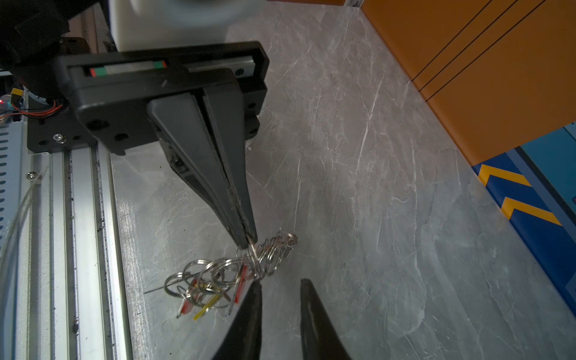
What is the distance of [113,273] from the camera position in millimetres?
239

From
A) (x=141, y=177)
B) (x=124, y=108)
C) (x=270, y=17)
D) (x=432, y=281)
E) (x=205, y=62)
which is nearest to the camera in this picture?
(x=124, y=108)

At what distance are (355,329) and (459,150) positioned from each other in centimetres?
48.8

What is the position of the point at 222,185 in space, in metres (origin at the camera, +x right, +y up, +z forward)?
(-0.030, -0.006, 0.103)

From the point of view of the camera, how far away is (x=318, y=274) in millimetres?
297

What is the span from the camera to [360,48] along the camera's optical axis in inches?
22.39

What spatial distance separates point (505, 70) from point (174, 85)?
651 millimetres

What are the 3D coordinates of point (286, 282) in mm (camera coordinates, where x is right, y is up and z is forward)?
(8, -141, 282)

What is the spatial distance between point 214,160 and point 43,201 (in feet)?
0.978

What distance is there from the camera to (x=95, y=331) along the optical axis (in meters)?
0.216

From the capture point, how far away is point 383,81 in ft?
1.754

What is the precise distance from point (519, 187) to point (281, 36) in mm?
637

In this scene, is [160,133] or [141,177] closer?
[160,133]

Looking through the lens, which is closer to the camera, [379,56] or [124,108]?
[124,108]

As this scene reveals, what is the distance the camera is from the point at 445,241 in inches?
15.03

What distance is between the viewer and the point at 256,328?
7.4 cm

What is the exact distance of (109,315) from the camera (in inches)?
8.81

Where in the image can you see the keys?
(204, 307)
